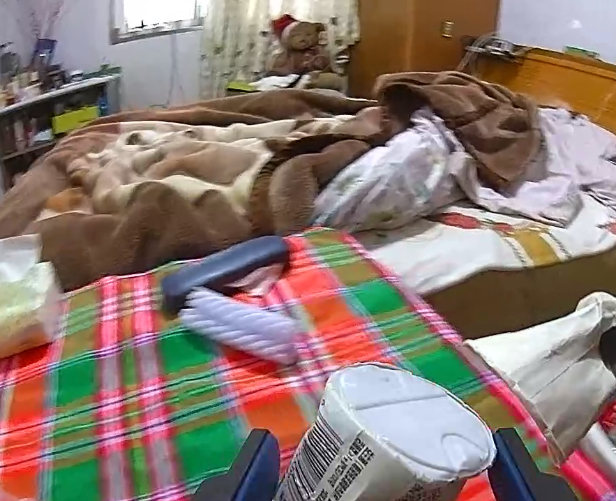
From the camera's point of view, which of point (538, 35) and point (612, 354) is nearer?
point (612, 354)

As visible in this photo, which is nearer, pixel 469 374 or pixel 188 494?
pixel 188 494

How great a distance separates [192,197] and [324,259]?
327mm

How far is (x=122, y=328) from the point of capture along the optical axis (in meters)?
0.377

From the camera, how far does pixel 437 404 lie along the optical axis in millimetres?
106

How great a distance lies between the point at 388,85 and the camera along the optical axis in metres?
1.001

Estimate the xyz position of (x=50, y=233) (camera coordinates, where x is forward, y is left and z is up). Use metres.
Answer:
(0.536, 0.370, 0.040)

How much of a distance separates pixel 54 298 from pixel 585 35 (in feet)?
6.670

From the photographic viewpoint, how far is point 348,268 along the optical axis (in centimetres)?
45.7

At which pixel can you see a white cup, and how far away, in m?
(377, 498), 0.084 m

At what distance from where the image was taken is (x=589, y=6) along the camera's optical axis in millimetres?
1357

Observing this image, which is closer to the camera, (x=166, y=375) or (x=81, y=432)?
(x=81, y=432)

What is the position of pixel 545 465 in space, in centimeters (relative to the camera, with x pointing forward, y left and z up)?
(22.6, -15.5, -14.0)

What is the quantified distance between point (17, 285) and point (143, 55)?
2.363 metres

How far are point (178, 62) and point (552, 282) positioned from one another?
7.798 ft

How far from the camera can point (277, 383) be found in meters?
0.310

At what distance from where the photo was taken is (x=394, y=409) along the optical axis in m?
0.099

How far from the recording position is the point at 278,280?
44.0 cm
